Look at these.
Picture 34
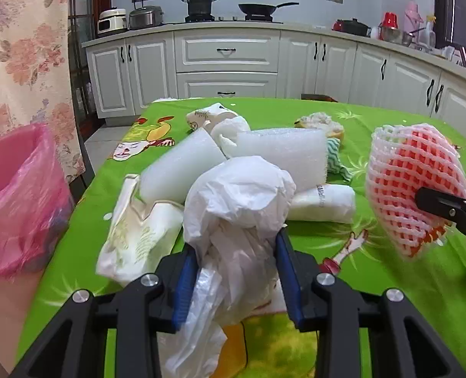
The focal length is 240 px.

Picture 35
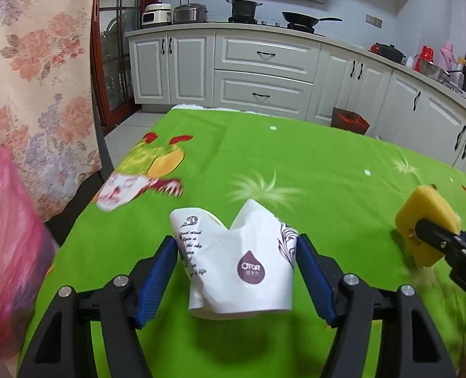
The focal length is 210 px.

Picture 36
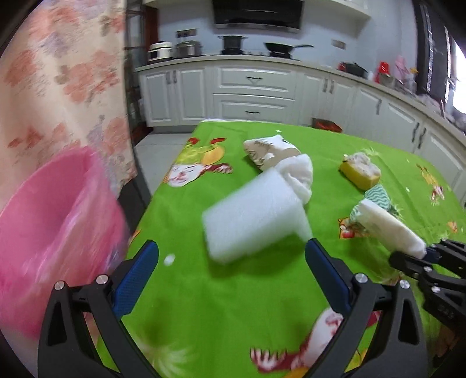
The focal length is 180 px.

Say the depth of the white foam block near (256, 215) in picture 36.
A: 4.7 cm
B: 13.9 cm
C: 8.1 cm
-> B
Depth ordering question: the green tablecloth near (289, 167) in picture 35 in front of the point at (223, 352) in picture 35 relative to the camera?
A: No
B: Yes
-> A
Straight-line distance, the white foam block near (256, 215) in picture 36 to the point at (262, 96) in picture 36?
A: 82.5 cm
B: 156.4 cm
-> B
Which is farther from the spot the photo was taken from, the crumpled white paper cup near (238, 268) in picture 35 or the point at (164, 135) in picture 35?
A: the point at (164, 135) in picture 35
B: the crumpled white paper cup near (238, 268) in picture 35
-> A
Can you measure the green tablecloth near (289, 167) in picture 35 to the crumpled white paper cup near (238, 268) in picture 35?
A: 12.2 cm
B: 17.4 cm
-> B
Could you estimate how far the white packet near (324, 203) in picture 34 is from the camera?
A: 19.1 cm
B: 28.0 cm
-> A
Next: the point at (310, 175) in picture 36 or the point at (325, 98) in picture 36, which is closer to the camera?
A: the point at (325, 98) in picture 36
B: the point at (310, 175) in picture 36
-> B
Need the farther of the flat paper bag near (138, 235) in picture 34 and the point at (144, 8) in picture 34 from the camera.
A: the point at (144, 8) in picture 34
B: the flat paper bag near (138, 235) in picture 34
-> A
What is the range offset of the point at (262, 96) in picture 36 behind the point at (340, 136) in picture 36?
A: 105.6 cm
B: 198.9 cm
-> A
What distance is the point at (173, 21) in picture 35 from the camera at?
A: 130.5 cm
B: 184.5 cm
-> A
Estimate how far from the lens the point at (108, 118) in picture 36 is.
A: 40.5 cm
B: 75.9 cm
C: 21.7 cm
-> A
